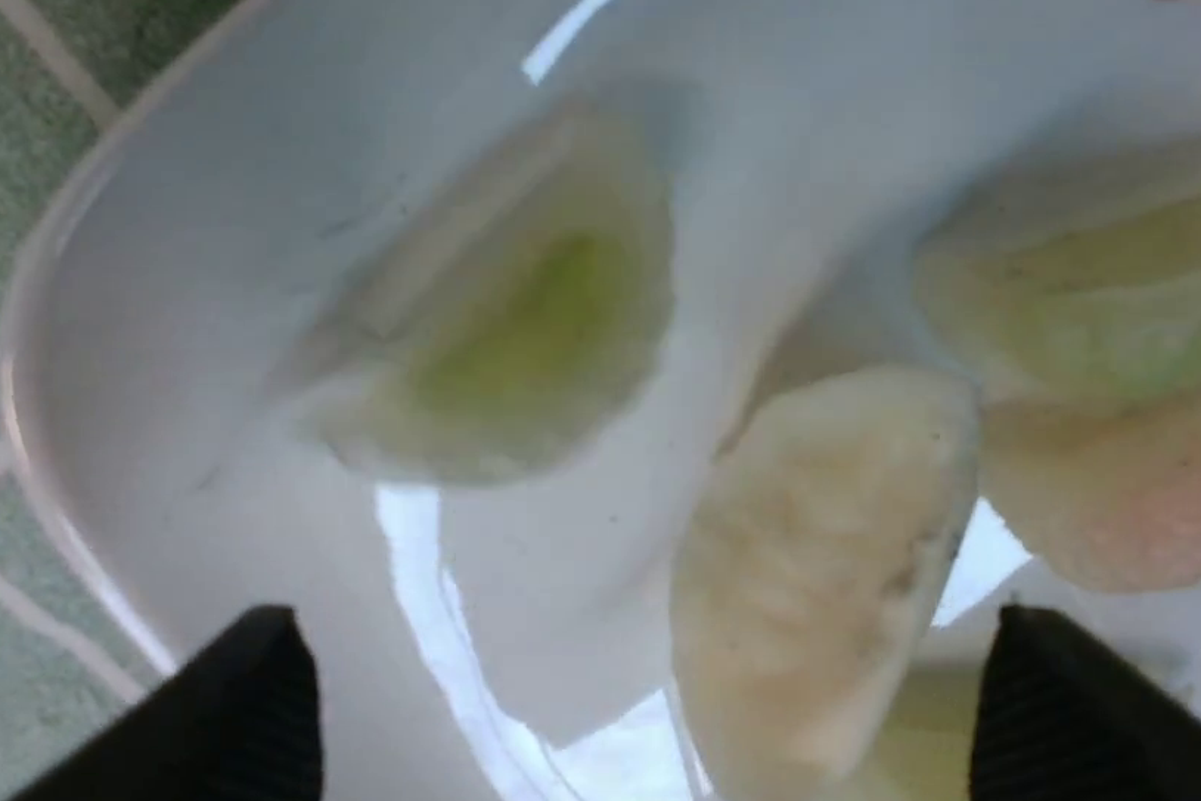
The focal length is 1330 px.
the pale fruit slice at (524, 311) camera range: 0.15 metres
